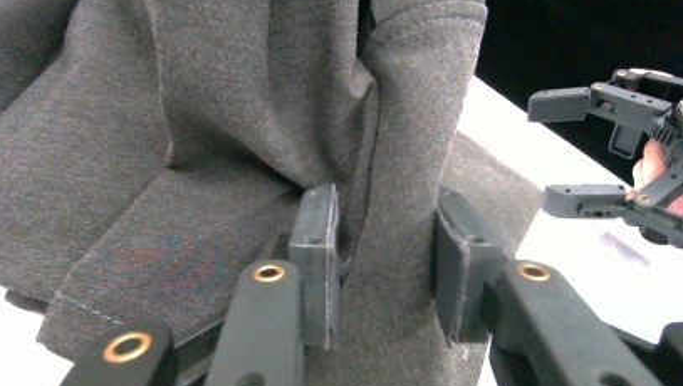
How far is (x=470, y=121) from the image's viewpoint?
35.8 centimetres

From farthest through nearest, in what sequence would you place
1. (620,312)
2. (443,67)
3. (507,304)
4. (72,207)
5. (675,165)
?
(620,312) → (675,165) → (72,207) → (443,67) → (507,304)

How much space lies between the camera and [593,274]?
261mm

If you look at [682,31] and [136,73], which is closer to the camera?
[136,73]

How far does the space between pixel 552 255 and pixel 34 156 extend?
0.957 ft

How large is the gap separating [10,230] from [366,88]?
0.109 meters

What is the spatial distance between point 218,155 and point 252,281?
48 mm

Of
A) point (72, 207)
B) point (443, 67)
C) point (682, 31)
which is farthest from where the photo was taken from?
point (682, 31)

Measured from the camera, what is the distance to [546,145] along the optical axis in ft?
1.283

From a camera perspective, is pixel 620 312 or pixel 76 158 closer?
pixel 76 158

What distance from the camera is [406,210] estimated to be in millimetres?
86

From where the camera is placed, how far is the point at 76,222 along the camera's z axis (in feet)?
0.319

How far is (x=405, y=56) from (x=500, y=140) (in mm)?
307

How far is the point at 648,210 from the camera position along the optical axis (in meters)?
0.196

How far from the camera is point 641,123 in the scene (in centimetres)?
23.6

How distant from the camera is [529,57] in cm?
106.9

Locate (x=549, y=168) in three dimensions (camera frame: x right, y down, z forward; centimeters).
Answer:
(20.4, -2.4, 35.4)

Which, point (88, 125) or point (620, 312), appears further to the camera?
point (620, 312)

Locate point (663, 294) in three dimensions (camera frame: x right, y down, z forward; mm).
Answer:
(250, 79, 279)

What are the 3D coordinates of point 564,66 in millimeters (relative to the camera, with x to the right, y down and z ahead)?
(636, -361, 1030)

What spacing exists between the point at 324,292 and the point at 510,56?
4.009 ft

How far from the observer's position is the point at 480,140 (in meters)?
0.340

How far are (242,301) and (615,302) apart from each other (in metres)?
0.284
